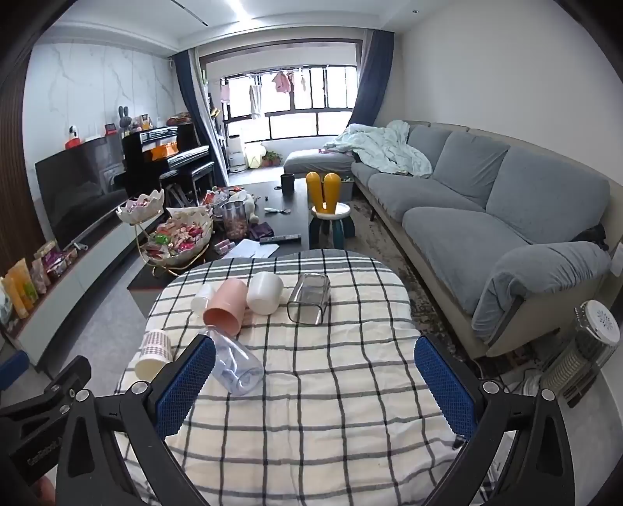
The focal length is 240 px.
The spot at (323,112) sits 3.87 m from the camera.
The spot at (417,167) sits 1.78 m from the camera.
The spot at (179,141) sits 2.62 m from the camera.
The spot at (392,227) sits 1.43 m from the camera.
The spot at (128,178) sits 1.83 m from the camera.
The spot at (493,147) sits 1.08 m from the camera.
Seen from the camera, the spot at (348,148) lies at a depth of 2.35 m.
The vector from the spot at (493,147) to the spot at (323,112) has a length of 3.68 m.
